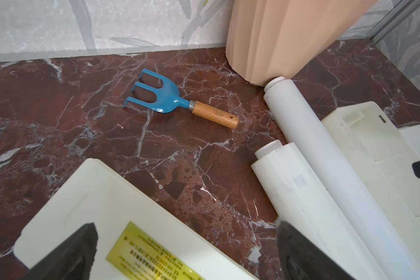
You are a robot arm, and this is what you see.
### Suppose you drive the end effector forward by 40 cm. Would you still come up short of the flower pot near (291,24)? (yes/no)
no

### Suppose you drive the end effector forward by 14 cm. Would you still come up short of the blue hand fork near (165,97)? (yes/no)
yes

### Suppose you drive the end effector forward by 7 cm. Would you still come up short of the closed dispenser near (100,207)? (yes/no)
no

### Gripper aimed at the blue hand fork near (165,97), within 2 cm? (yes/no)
no

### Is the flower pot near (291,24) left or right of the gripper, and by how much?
From here, 14.8 cm to the right.

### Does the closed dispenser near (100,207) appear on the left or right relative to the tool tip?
Should be left.

